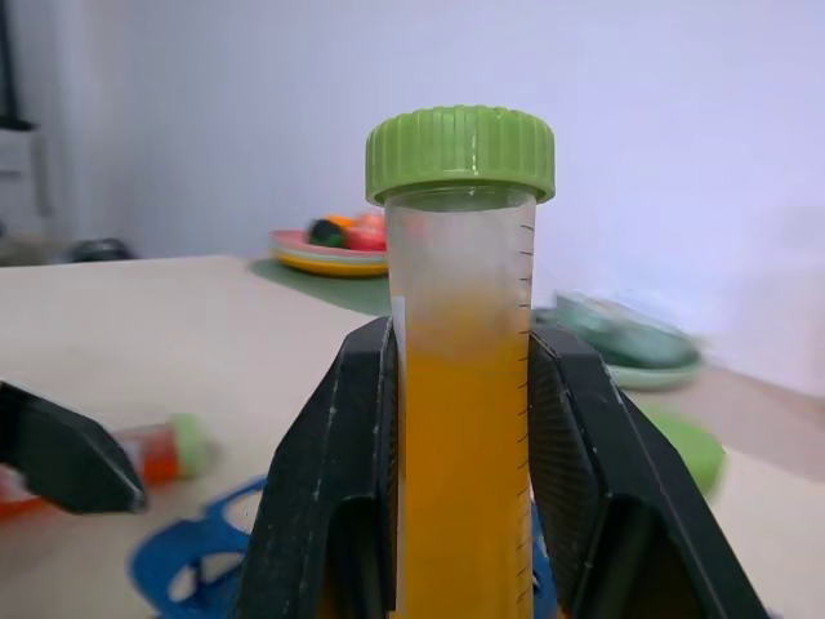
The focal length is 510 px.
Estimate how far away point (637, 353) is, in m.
0.466
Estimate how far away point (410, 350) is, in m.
0.084
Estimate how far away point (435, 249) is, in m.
0.080
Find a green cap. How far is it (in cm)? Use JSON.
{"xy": [462, 142], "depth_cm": 7.4}
